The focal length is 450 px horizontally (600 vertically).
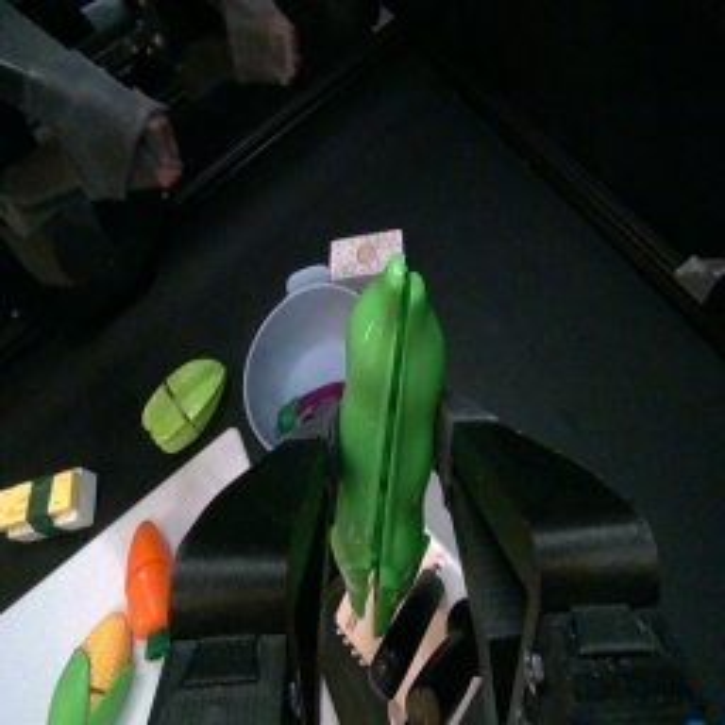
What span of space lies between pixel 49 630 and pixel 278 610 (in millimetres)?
349

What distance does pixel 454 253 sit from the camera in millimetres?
382

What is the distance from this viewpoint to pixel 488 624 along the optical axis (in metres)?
0.10

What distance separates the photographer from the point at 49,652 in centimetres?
31.2

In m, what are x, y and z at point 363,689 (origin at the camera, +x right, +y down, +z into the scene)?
(-0.001, 0.147, 0.264)

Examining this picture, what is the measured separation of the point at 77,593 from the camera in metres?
0.33

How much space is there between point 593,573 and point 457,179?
381mm

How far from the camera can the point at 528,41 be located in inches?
14.29

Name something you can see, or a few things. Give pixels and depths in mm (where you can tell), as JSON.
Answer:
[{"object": "lime slice", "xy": [188, 406], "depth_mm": 344}, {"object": "peas", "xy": [386, 400]}, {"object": "carrot", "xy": [151, 576], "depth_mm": 294}, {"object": "grey bowl", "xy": [295, 372], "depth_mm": 357}]

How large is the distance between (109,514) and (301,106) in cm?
36.3

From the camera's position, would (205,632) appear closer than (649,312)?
Yes

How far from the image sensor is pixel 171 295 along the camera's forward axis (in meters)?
0.43

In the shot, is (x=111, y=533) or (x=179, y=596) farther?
(x=111, y=533)

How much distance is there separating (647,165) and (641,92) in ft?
0.13

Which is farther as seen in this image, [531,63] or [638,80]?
[531,63]

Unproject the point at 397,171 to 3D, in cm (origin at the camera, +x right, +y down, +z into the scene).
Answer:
(3.2, -13.9, 43.7)

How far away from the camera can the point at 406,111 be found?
470mm

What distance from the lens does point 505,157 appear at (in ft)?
1.36
